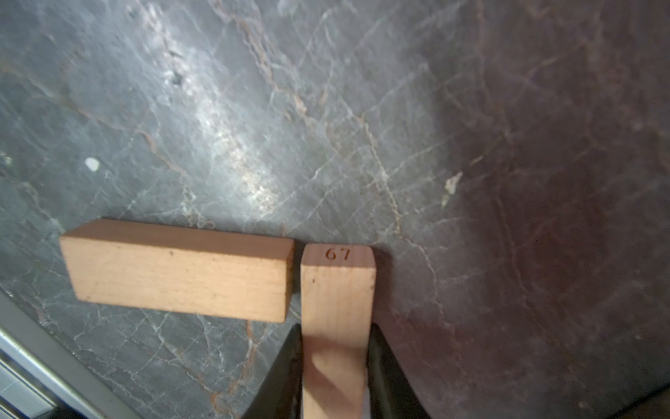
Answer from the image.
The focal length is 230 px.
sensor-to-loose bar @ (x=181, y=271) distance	7.8 cm
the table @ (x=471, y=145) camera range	7.6 cm
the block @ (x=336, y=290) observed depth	7.7 cm
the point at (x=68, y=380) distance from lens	12.5 cm
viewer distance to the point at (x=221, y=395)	11.9 cm
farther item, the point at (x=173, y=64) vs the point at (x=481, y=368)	the point at (x=481, y=368)
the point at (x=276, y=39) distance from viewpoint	6.9 cm
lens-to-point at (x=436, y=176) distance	8.0 cm
